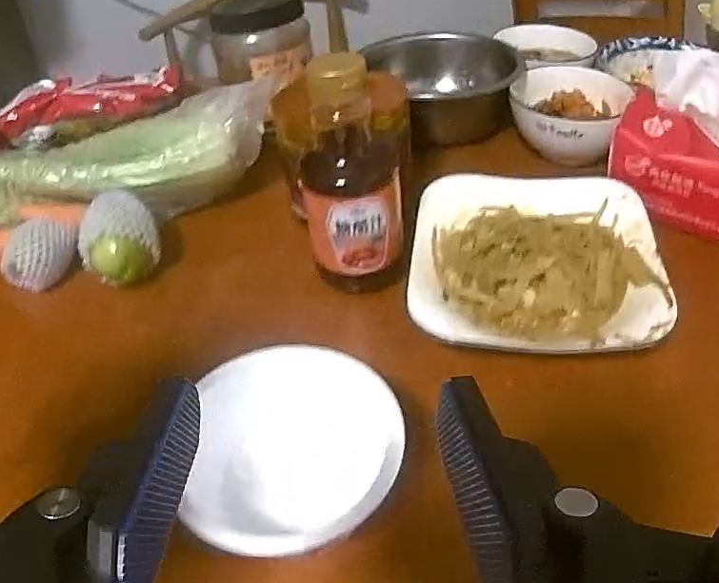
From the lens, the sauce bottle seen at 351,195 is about 33.5 centimetres away.
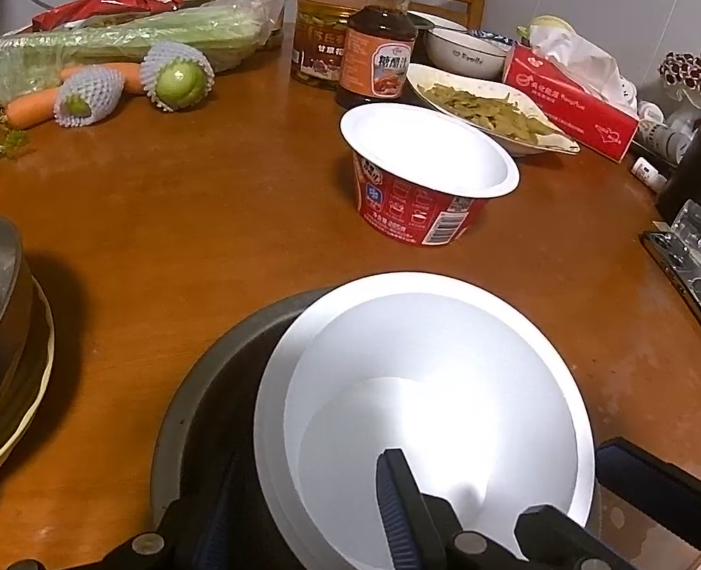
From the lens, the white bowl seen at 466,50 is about 47.2 centimetres away.
